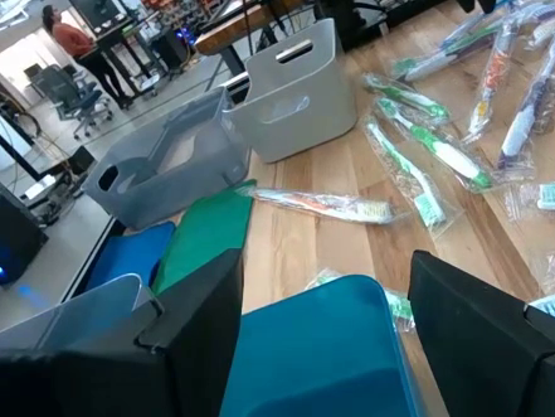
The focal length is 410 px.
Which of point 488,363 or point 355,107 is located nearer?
point 488,363

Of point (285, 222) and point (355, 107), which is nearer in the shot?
point (285, 222)

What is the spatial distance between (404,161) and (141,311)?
32.4 centimetres

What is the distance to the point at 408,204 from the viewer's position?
321 millimetres

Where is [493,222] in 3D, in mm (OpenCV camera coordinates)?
(145, 9, 266)

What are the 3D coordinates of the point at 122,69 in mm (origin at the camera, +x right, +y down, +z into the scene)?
(-1824, -1635, 4856)

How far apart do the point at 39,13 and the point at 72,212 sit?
2.188 meters

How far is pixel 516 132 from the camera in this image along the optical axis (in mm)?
310

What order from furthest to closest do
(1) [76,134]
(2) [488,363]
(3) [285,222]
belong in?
(1) [76,134]
(3) [285,222]
(2) [488,363]

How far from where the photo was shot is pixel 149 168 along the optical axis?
667mm

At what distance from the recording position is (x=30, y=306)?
2741 millimetres

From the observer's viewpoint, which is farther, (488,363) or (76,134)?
(76,134)

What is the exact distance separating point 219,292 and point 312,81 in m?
0.368

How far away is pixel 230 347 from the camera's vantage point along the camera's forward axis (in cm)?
9.8

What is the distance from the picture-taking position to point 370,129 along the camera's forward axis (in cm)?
43.1

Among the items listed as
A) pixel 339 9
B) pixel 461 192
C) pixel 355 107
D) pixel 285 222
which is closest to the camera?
pixel 461 192

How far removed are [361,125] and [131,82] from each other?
509.3 centimetres

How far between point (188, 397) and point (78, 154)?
5.027 m

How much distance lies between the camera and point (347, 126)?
0.458 m

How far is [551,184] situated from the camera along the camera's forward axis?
0.836ft

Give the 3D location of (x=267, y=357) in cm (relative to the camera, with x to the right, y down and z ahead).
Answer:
(-0.5, 8.2, 22.5)

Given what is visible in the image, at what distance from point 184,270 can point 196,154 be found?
146mm

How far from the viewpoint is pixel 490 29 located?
45.0 centimetres
